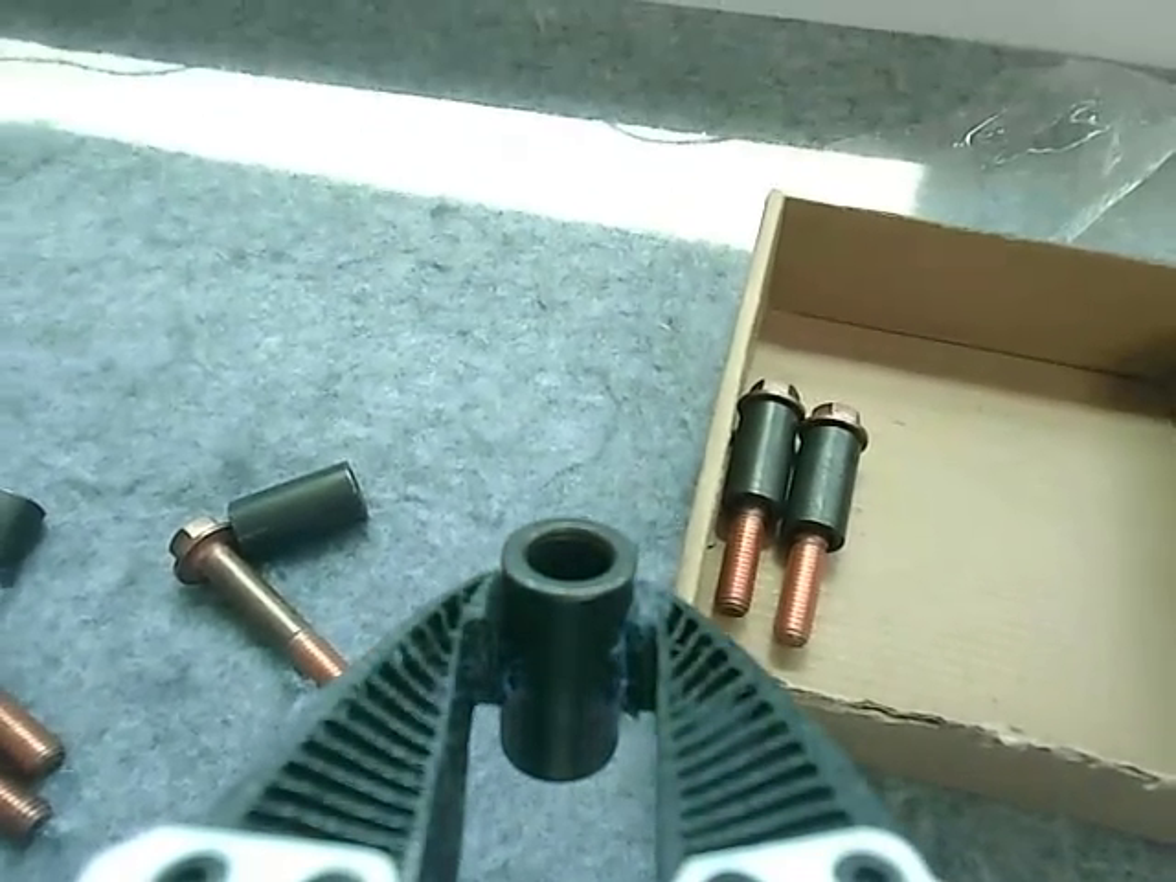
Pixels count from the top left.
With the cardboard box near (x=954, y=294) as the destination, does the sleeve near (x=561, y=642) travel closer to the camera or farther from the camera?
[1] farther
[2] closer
[1]
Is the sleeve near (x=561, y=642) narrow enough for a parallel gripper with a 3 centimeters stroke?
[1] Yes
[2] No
[1]
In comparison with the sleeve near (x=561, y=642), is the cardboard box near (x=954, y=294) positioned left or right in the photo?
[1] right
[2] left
[1]
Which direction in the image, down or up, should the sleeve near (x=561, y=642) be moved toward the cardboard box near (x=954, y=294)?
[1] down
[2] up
[2]
